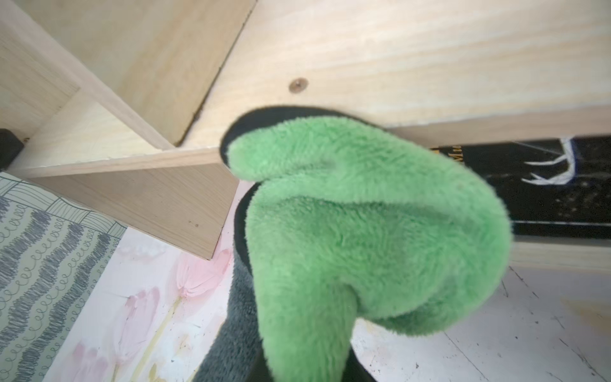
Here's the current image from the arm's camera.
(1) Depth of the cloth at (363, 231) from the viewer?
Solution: The depth is 66 mm.
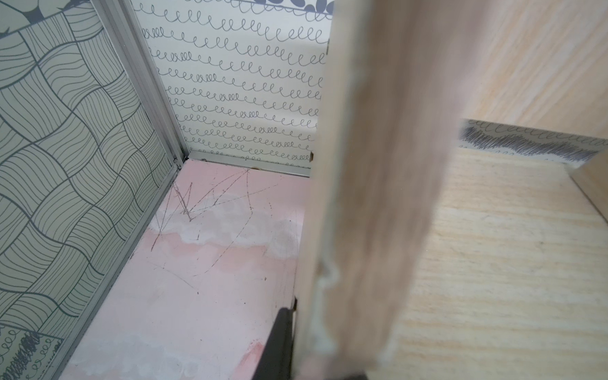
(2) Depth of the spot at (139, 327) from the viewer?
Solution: The depth is 308 mm.
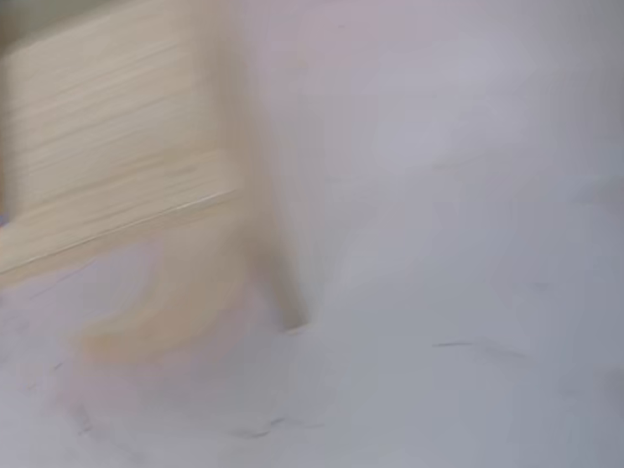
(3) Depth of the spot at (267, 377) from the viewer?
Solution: The depth is 286 mm.
